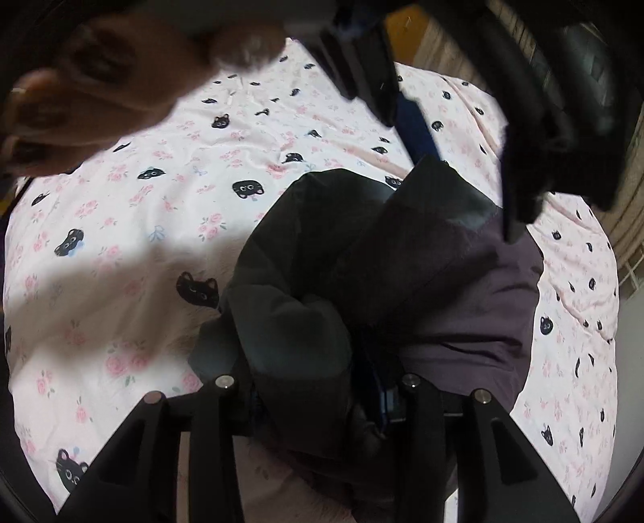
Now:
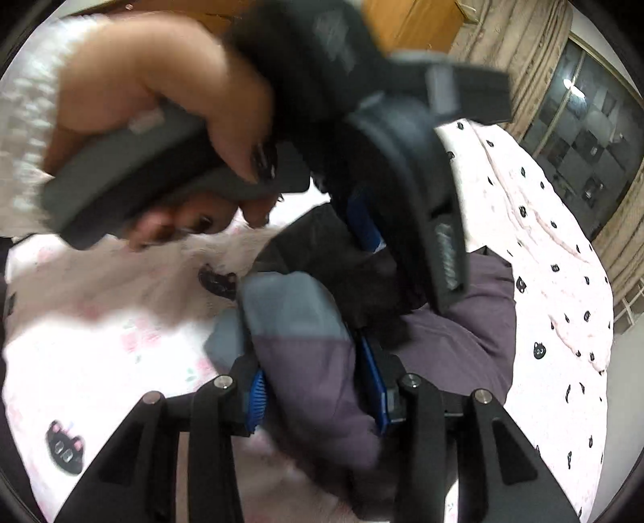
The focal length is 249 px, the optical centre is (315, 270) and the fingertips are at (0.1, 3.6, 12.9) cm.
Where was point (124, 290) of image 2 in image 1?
[106, 313]
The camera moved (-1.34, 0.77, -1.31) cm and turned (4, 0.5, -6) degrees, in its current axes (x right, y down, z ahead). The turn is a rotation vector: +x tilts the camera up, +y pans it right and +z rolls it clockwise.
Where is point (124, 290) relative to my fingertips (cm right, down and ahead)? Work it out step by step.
In image 1: (106, 313)
Lens distortion: too large to triangulate
Depth: about 12.6 cm
Right of the camera: about -12.4 cm
Down from the camera: about 1.3 cm
From the fingertips = (right, down, depth) - fingertips = (-12.4, 1.3, 12.6) - (0.1, 3.6, 12.9) = (-12.5, -2.3, -0.3) cm
Would the fingertips close on that exact spot? no
